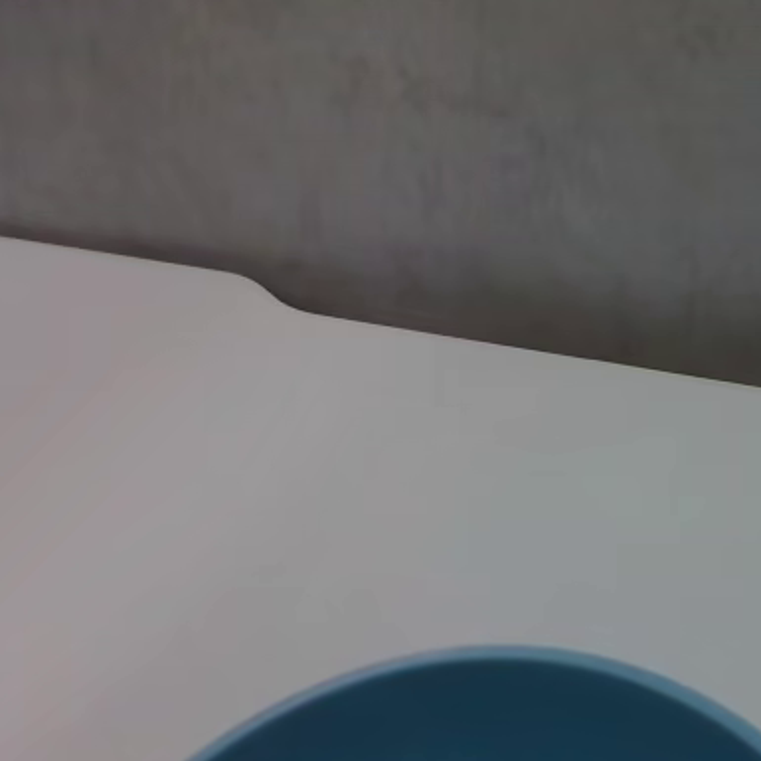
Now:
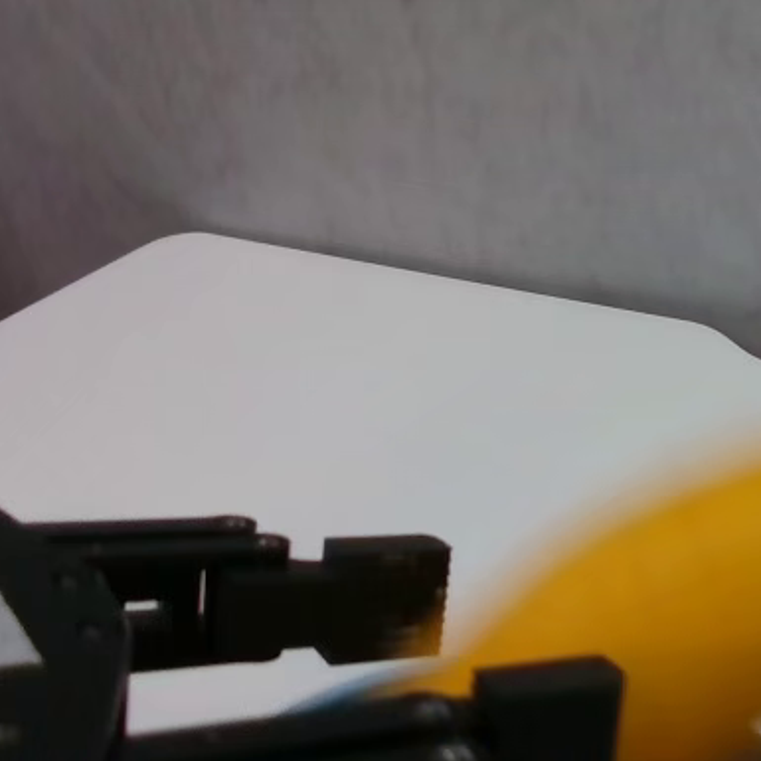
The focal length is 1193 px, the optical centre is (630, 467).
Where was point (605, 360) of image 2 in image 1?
[137, 312]
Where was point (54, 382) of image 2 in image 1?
out of view
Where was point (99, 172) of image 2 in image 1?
out of view
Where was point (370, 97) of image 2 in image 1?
out of view
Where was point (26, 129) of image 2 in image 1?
out of view
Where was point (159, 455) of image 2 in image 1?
out of view
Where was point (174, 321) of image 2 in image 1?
out of view
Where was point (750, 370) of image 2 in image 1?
[284, 318]
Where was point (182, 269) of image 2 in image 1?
out of view
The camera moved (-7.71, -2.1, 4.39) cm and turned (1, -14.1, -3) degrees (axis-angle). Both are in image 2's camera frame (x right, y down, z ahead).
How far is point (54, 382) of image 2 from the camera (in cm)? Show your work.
Same point in image 1: out of view, so can't triangulate
Estimated depth ≈ 65.9 cm
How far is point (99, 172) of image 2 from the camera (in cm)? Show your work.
Same point in image 1: out of view, so can't triangulate
Estimated depth ≈ 83.6 cm
